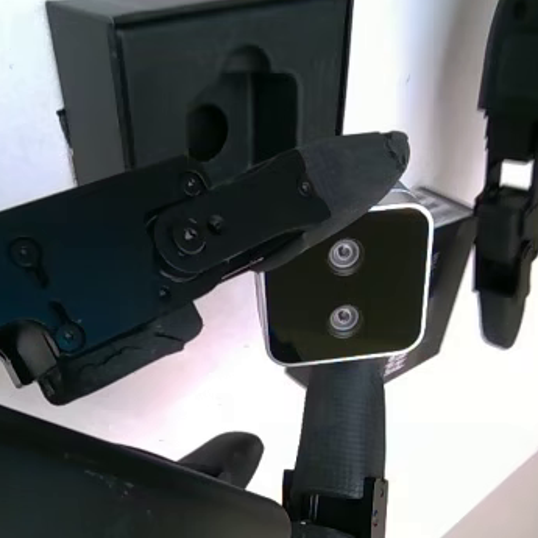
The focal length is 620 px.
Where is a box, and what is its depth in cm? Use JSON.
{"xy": [225, 74], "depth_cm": 17.4}
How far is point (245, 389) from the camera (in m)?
0.307
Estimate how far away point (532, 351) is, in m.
0.533
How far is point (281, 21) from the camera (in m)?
0.176
